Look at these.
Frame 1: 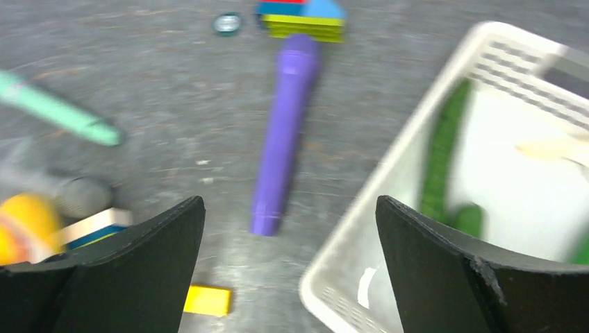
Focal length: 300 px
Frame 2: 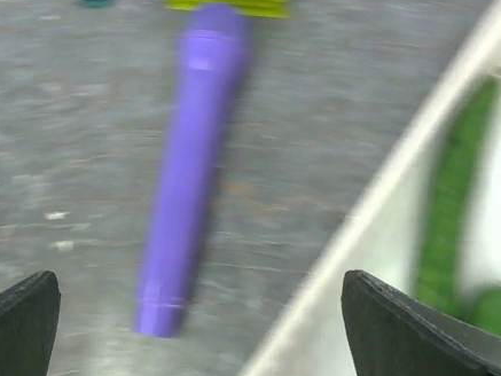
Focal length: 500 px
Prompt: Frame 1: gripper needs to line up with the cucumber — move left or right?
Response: Right

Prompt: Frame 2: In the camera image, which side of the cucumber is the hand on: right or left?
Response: Left

